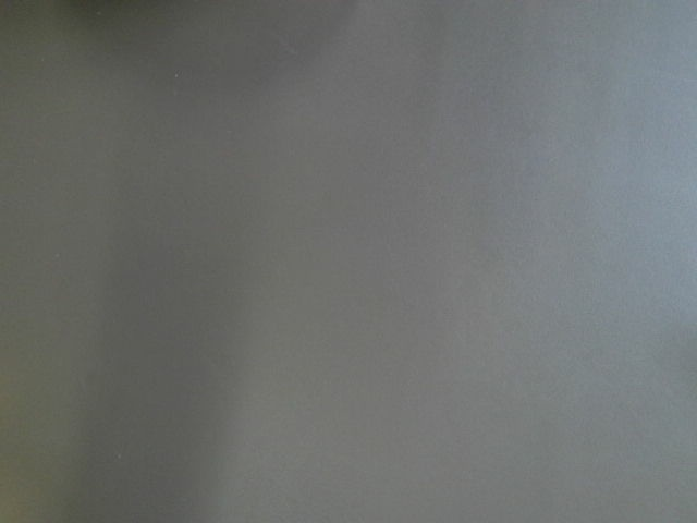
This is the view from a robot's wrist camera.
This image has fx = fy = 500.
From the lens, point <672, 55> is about 0.342 m away.
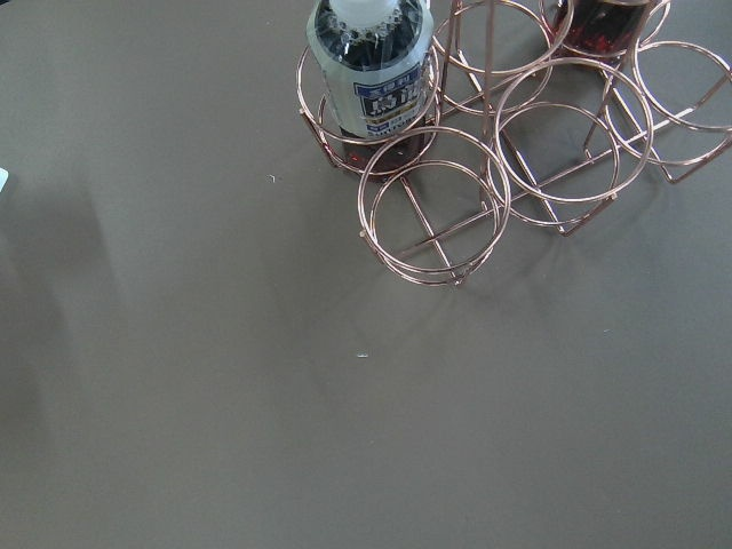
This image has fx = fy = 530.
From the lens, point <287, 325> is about 0.423 m away.
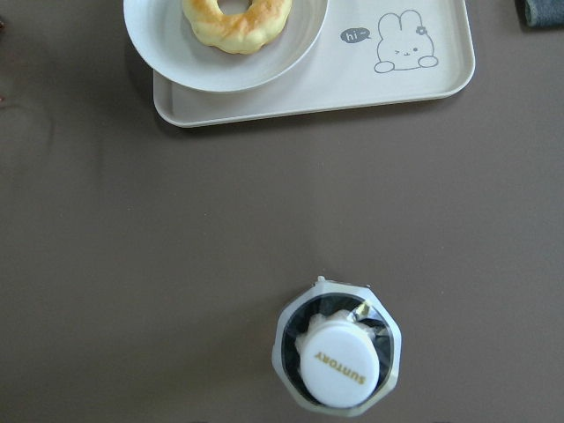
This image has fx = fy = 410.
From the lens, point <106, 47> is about 0.432 m away.
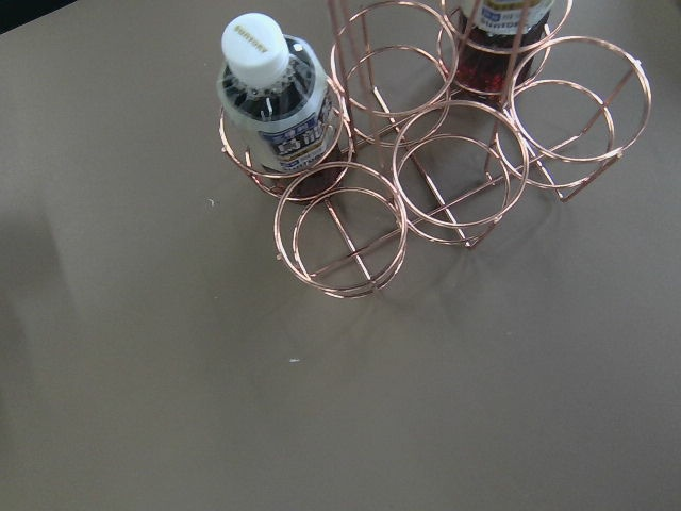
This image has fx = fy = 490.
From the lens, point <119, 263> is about 0.457 m away.
